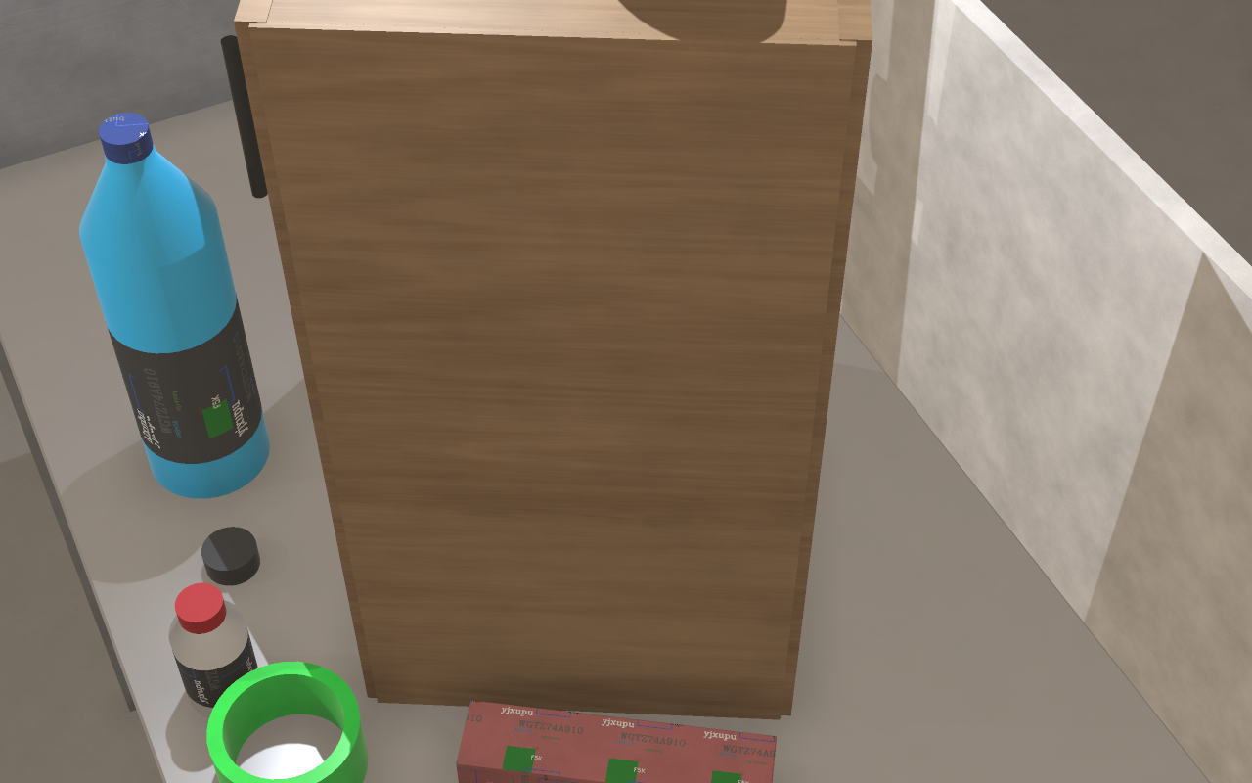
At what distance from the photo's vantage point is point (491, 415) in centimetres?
100.1

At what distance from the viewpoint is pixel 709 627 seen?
1.141 meters

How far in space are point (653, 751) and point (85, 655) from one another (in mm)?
1267

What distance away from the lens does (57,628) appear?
2256mm

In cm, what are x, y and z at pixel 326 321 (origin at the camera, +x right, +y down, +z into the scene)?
(-15.4, -3.6, 95.2)

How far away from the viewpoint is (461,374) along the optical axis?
977 mm

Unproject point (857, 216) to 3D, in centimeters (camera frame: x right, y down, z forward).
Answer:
(21.5, -16.2, 172.1)

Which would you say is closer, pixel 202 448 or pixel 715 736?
pixel 715 736

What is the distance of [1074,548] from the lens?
155.8 centimetres

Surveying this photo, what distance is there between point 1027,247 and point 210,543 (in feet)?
2.191

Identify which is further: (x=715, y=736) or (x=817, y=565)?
(x=817, y=565)

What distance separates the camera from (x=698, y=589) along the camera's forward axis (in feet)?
3.648

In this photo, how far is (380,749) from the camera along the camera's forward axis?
1203mm

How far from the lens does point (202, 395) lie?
1262 millimetres

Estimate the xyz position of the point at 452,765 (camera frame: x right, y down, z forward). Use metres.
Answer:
(-0.112, 0.241, 1.195)

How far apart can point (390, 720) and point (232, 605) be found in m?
0.129

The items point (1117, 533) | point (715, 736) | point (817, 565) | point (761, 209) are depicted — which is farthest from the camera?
point (1117, 533)

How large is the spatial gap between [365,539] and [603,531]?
0.465 feet

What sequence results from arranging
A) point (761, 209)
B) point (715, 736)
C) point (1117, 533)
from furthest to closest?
1. point (1117, 533)
2. point (715, 736)
3. point (761, 209)

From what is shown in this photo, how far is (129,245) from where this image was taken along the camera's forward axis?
116.1cm

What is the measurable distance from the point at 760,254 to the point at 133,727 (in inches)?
58.63

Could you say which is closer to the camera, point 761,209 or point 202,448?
point 761,209

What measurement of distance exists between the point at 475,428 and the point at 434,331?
0.255 feet
